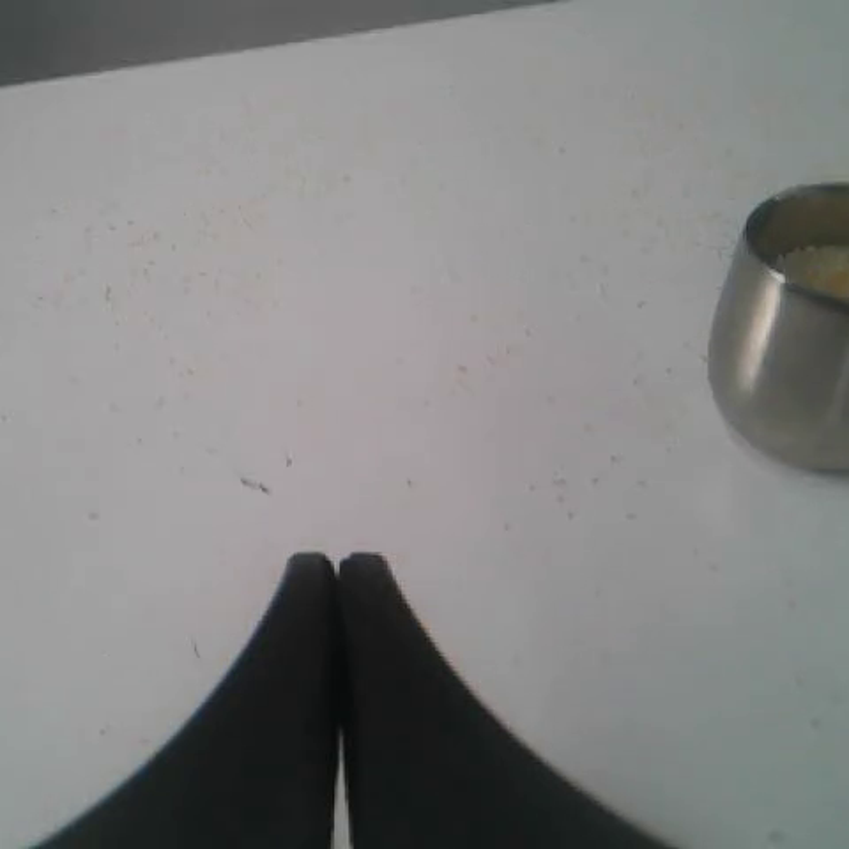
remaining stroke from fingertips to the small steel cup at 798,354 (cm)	15.6
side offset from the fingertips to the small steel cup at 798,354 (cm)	right 14.5
